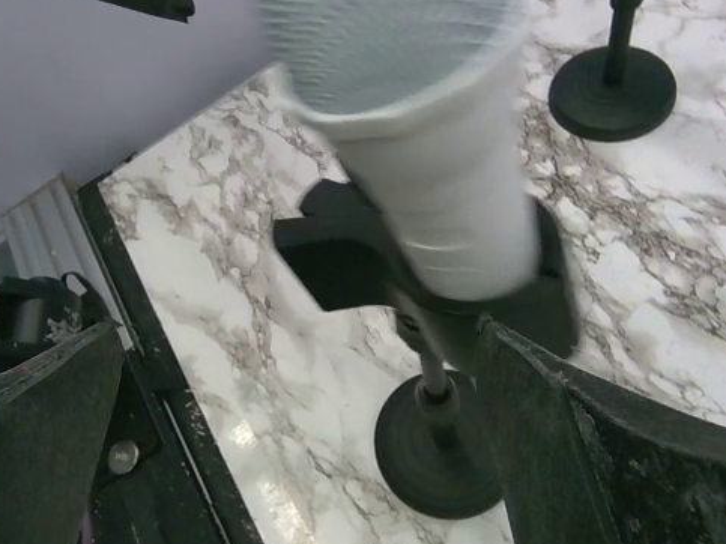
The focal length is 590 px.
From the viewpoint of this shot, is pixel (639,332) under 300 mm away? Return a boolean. False
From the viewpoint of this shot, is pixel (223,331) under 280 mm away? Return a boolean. False
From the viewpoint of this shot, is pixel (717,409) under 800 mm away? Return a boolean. True
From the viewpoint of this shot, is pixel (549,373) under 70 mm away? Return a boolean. False
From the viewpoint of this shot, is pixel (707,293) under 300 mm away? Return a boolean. False
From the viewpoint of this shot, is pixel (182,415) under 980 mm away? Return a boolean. True
